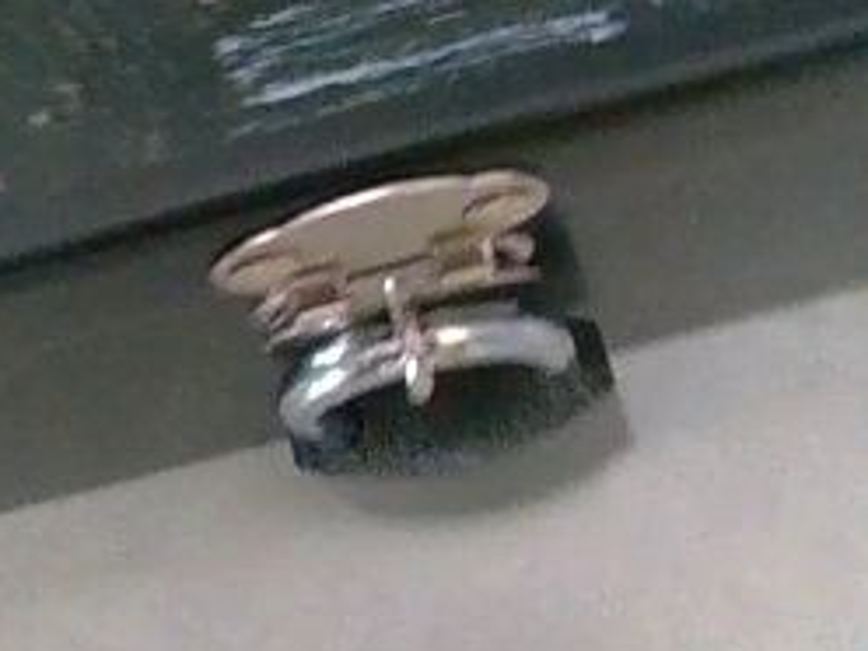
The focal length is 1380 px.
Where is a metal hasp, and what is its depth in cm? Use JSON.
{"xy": [414, 299], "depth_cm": 10.7}
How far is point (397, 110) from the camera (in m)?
0.088
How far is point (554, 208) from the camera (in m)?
0.102
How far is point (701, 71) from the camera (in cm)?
8.6
